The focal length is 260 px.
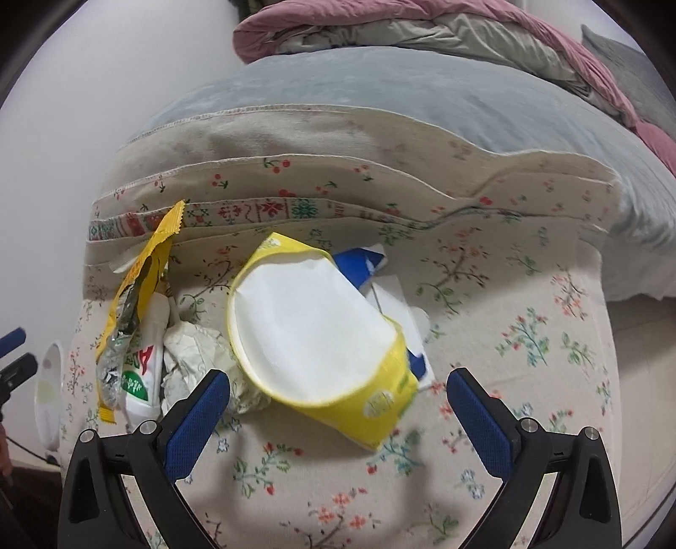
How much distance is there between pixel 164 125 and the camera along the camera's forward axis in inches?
5.78

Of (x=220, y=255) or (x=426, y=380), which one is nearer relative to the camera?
(x=426, y=380)

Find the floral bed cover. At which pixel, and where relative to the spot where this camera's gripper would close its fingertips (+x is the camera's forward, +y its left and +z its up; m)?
(527, 338), offset (0.028, -0.141, 0.006)

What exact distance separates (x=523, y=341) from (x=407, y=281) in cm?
10.3

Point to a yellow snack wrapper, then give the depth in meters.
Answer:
(143, 291), 0.127 meters

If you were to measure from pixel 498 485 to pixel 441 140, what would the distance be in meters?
0.219

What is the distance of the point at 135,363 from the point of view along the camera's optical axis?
0.141 meters

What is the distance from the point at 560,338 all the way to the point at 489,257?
0.093 meters

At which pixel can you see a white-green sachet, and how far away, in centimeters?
(141, 376), 13.8 centimeters

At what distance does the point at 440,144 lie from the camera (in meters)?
0.123

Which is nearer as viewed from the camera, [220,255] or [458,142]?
[458,142]

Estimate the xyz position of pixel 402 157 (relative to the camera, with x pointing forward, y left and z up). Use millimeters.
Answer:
(138, -38, 85)

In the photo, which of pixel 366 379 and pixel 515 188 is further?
pixel 515 188

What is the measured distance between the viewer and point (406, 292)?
0.187 metres

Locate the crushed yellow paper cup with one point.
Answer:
(321, 342)

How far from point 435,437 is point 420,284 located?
109 mm

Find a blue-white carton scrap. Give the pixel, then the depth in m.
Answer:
(371, 264), 0.177 m

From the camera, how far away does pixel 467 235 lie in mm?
193

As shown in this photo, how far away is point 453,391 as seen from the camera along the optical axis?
9.9 centimetres

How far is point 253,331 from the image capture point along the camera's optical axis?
10.8 centimetres

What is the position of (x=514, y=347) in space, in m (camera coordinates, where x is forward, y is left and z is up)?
(0.156, -0.128, -0.036)

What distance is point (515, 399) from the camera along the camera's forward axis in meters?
0.139
